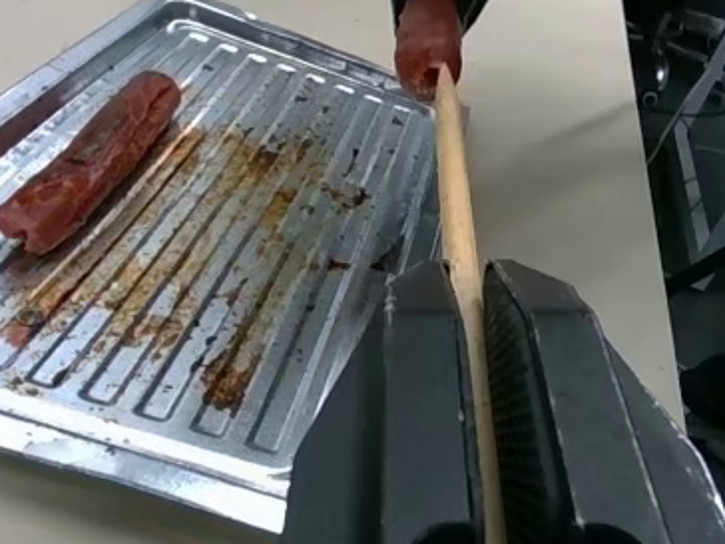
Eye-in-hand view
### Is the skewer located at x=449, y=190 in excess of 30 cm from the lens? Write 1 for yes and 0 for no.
0

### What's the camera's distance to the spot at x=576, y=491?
About 6.0 cm.

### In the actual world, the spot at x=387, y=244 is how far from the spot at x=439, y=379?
About 17.2 cm.

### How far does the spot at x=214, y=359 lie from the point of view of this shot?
About 19.1 cm.

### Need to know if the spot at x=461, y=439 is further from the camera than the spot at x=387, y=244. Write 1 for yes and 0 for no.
0

